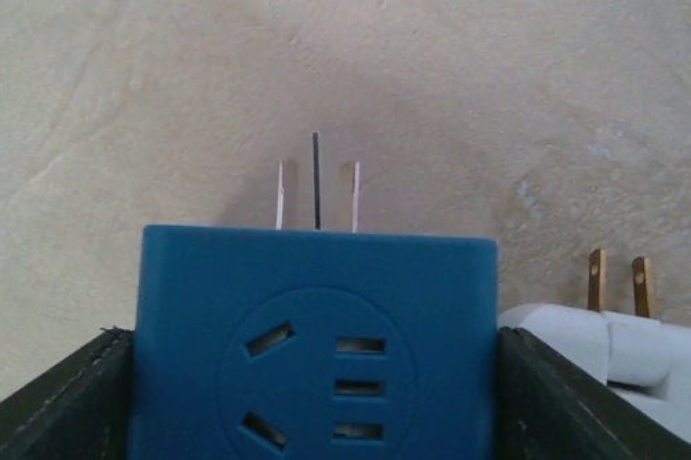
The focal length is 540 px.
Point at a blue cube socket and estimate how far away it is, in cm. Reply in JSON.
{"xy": [315, 367], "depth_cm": 8.2}
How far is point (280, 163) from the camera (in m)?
0.147
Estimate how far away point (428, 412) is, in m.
0.082
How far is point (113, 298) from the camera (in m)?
0.142
